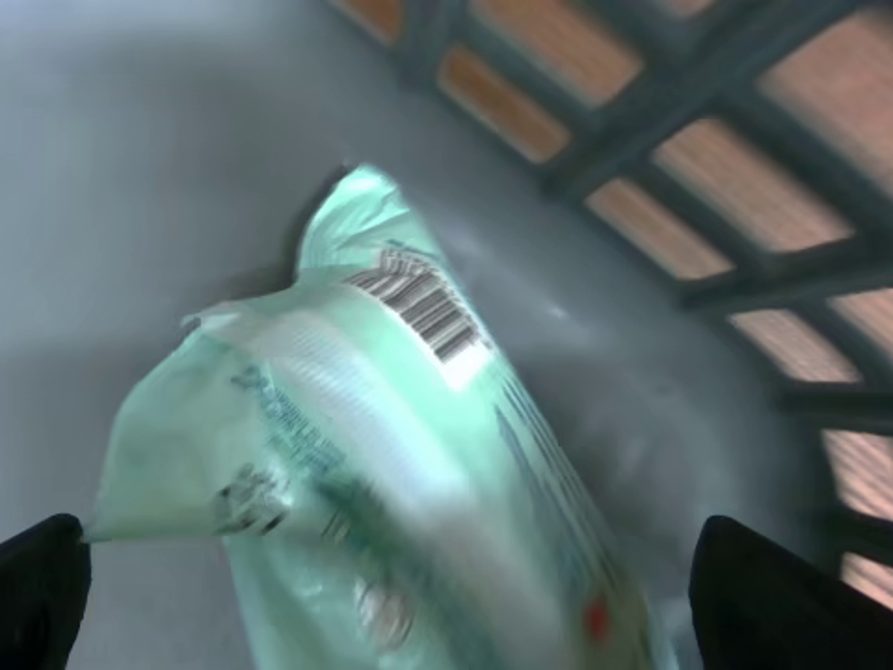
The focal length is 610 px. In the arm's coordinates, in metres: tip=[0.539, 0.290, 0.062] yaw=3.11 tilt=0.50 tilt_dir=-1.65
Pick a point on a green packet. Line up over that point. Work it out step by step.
Green packet: pixel (332, 436)
Going straight down, the gripper lands at: (373, 511)
Gap right in the picture ≈ -0.009 m
Gap up in the picture ≈ 0.016 m
Picture right, in the arm's axes = (cos(yaw), sin(yaw)) = (cos(3.11), sin(3.11)) = (-1.000, 0.032)
Picture up, in the arm's axes = (-sin(yaw), cos(yaw)) = (-0.032, -1.000)
Move = gap right * picture right + gap up * picture up = -0.009 * (-1.000, 0.032) + 0.016 * (-0.032, -1.000) = (0.008, -0.016) m
New position = tip + move = (0.539, 0.290) + (0.008, -0.016) = (0.547, 0.274) m
Distance to move = sqrt(0.008^2 + (-0.016)^2) = 0.018 m
Lined up before the move (within 0.02 m)? 0.018 < 0.02, so yes
